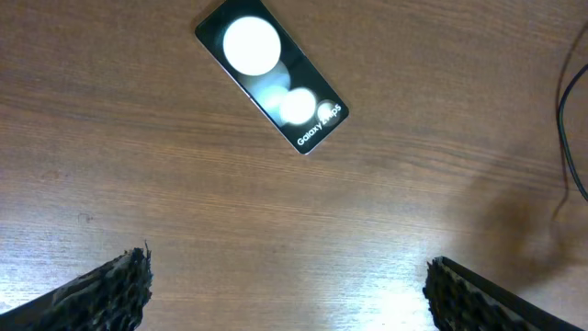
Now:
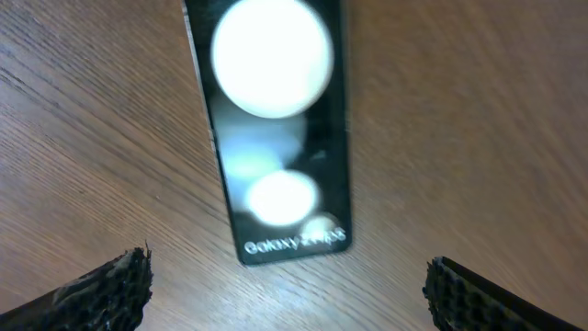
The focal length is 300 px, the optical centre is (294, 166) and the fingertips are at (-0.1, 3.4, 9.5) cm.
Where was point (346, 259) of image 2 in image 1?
[353, 122]
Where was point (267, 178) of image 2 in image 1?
[285, 100]
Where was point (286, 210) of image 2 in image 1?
[303, 110]
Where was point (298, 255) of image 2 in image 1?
[326, 132]
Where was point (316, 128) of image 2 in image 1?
[290, 63]
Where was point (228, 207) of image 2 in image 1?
[277, 126]
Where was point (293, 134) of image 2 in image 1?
[282, 72]
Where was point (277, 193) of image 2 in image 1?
[294, 105]
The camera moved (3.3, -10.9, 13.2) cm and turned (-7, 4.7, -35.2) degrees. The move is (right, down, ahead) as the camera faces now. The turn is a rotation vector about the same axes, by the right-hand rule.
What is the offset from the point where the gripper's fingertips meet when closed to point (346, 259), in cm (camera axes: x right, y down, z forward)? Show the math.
In image 1: (353, 122)
Lens distortion: small
Without the rotation = (353, 122) rotated by (7, -4.7, 35.2) degrees = (355, 122)
Parallax in y = 122 - 259 = -137 px
Pixels from centre = 122 - 166 = -44 px
Depth = (focal length × move down - pixels from centre × move ahead) / parallax = (300 × (-10.9) - (-44) × 13.2) / (-137) = (-3270 - (-580.8)) / (-137) = -2689.2 / (-137) = 19.6 cm
Right of the camera = (x - centre x) × depth / focal length = (346 - 294) × 19.6 / 300 = 3.4 cm
Down from the camera = (y - centre y) × depth / focal length = (259 - 166) × 19.6 / 300 = 6.1 cm
From the fingertips = (right, down, depth) - fingertips = (3.4, 6.1, 19.6) - (-0.1, 3.4, 9.5) = (3.5, 2.7, 10.1) cm
Between the fingers? no
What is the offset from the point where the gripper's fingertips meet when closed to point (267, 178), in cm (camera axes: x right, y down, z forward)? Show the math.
In image 1: (285, 100)
Lens distortion: small
Without the rotation = (285, 100) rotated by (7, -4.7, 35.2) degrees = (313, 62)
Parallax in y = 62 - 178 = -116 px
Pixels from centre = 62 - 166 = -104 px
Depth = (focal length × move down - pixels from centre × move ahead) / parallax = (300 × (-10.9) - (-104) × 13.2) / (-116) = (-3270 - (-1372.8)) / (-116) = -1897.2 / (-116) = 16.4 cm
Right of the camera = (x - centre x) × depth / focal length = (267 - 294) × 16.4 / 300 = -1.5 cm
Down from the camera = (y - centre y) × depth / focal length = (178 - 166) × 16.4 / 300 = 0.7 cm
From the fingertips = (right, down, depth) - fingertips = (-1.5, 0.7, 16.4) - (-0.1, 3.4, 9.5) = (-1.4, -2.7, 6.9) cm
Between the fingers? no
